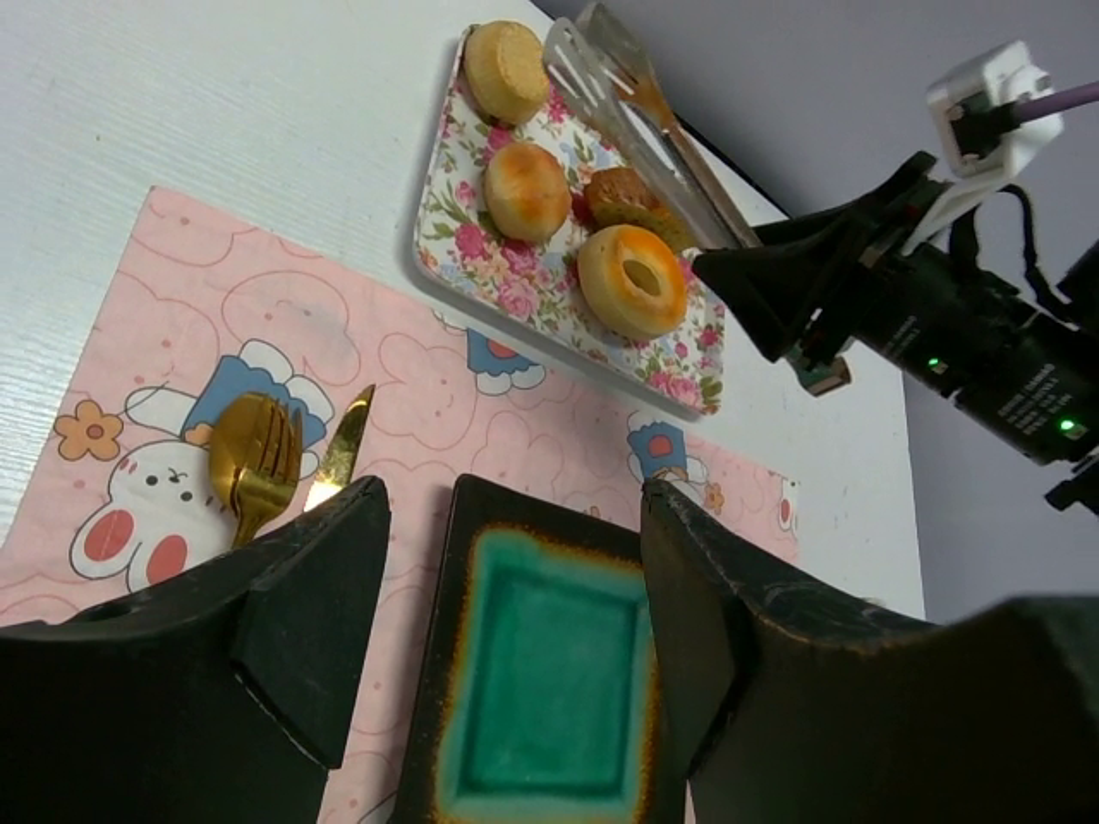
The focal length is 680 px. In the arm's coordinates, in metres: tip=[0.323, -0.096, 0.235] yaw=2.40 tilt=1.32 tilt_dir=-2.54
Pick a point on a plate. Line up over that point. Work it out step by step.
Plate: pixel (536, 716)
Going straight down, the gripper lands at: (213, 577)
Gap right in the picture ≈ 0.186 m
Gap up in the picture ≈ -0.065 m
Picture right, in the arm's axes = (cos(yaw), sin(yaw)) = (cos(2.40), sin(2.40)) = (-0.737, 0.675)
Picture up, in the arm's axes = (-sin(yaw), cos(yaw)) = (-0.675, -0.737)
Move = gap right × picture right + gap up × picture up = 0.186 × (-0.737, 0.675) + (-0.065) × (-0.675, -0.737) = (-0.093, 0.173) m
Target = tip + move = (0.323, -0.096) + (-0.093, 0.173) = (0.230, 0.077) m
Distance to move = √((-0.093)² + 0.173²) = 0.196 m
Lined up to begin with (within 0.02 m)? 0.196 ≥ 0.02, so no
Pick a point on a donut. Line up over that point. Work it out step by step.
Donut: pixel (631, 278)
Going straight down, the gripper lands at: (213, 577)
Gap right in the picture ≈ 0.252 m
Gap up in the picture ≈ 0.238 m
Picture right, in the arm's axes = (cos(yaw), sin(yaw)) = (cos(2.40), sin(2.40)) = (-0.737, 0.675)
Picture up, in the arm's axes = (-sin(yaw), cos(yaw)) = (-0.675, -0.737)
Move = gap right × picture right + gap up × picture up = 0.252 × (-0.737, 0.675) + 0.238 × (-0.675, -0.737) = (-0.346, -0.005) m
Target = tip + move = (0.323, -0.096) + (-0.346, -0.005) = (-0.023, -0.101) m
Distance to move = √((-0.346)² + (-0.005)²) = 0.346 m
Lined up to begin with (within 0.02 m)? 0.346 ≥ 0.02, so no
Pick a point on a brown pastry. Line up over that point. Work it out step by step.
Brown pastry: pixel (620, 198)
Going straight down, the gripper lands at: (213, 577)
Gap right in the picture ≈ 0.216 m
Gap up in the picture ≈ 0.279 m
Picture right, in the arm's axes = (cos(yaw), sin(yaw)) = (cos(2.40), sin(2.40)) = (-0.737, 0.675)
Picture up, in the arm's axes = (-sin(yaw), cos(yaw)) = (-0.675, -0.737)
Move = gap right × picture right + gap up × picture up = 0.216 × (-0.737, 0.675) + 0.279 × (-0.675, -0.737) = (-0.348, -0.060) m
Target = tip + move = (0.323, -0.096) + (-0.348, -0.060) = (-0.025, -0.156) m
Distance to move = √((-0.348)² + (-0.060)²) = 0.353 m
Lined up to begin with (within 0.02 m)? 0.353 ≥ 0.02, so no
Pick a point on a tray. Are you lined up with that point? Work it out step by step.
Tray: pixel (528, 282)
Going straight down, the gripper lands at: (213, 577)
Gap right in the picture ≈ 0.170 m
Gap up in the picture ≈ 0.213 m
Picture right, in the arm's axes = (cos(yaw), sin(yaw)) = (cos(2.40), sin(2.40)) = (-0.737, 0.675)
Picture up, in the arm's axes = (-sin(yaw), cos(yaw)) = (-0.675, -0.737)
Move = gap right × picture right + gap up × picture up = 0.170 × (-0.737, 0.675) + 0.213 × (-0.675, -0.737) = (-0.269, -0.042) m
Target = tip + move = (0.323, -0.096) + (-0.269, -0.042) = (0.054, -0.138) m
Distance to move = √((-0.269)² + (-0.042)²) = 0.272 m
Lined up (within 0.02 m)? 0.272 ≥ 0.02, so no
